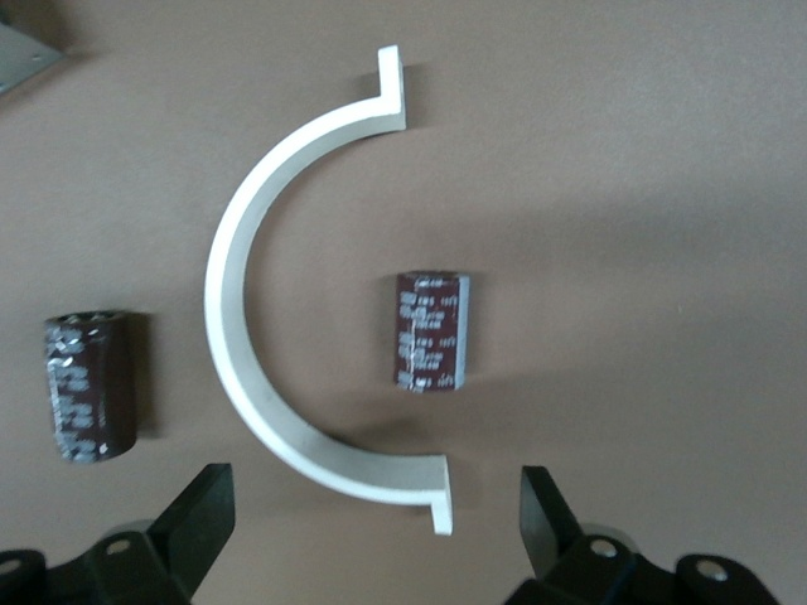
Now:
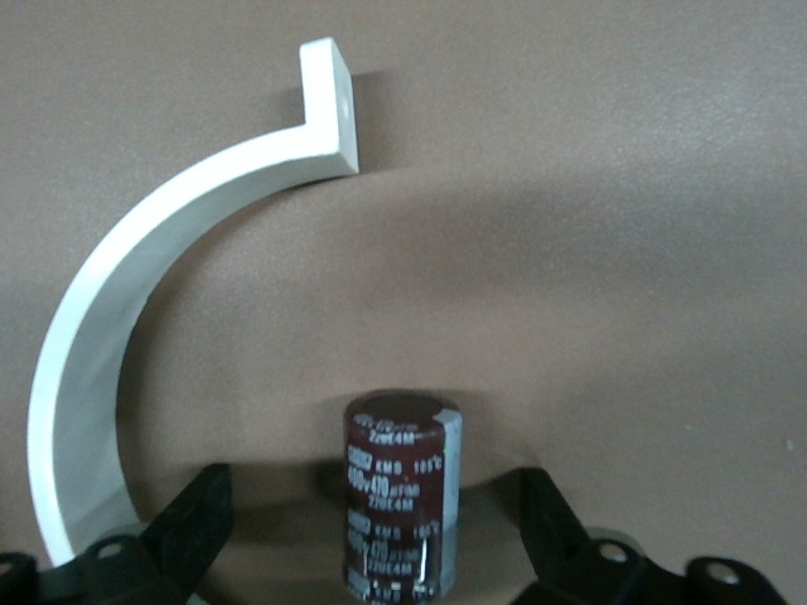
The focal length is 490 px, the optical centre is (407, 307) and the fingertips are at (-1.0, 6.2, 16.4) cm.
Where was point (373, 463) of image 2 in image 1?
[417, 299]
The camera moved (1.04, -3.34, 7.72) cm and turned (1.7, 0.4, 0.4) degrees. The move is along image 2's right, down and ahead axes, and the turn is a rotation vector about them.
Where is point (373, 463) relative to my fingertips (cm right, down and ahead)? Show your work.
In image 1: (417, 299)
Lens distortion: small
With the camera's turn undone = (417, 299) rotated by (-1.7, -0.4, -0.4) degrees = (414, 313)
Disparity in y = 313 - 463 = -150 px
Pixels from centre = 313 - 307 = 6 px
Depth = (focal length * move down - pixels from centre * move ahead) / disparity = (490 * (-3.34) - 6 * 7.72) / (-150) = (-1636.6 - 46.32) / (-150) = -1682.92 / (-150) = 11.2 cm
Right of the camera = (x - centre x) * depth / focal length = (373 - 407) * 11.2 / 490 = -0.8 cm
Down from the camera = (y - centre y) * depth / focal length = (463 - 307) * 11.2 / 490 = 3.6 cm
From the fingertips = (right, down, depth) - fingertips = (-0.8, 3.6, 11.2) - (-1.0, 6.2, 16.4) = (0.2, -2.6, -5.2) cm
Between the fingers? no
